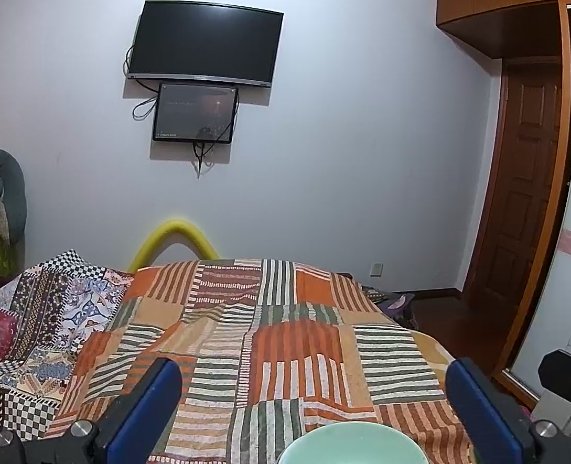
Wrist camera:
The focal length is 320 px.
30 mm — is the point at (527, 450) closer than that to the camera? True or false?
false
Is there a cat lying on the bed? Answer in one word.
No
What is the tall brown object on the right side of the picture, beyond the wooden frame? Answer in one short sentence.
It is a wooden door.
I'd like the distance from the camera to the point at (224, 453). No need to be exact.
~327 mm
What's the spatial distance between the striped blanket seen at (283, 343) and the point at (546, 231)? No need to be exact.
~1260 mm
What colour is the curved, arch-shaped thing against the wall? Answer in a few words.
Bright yellow
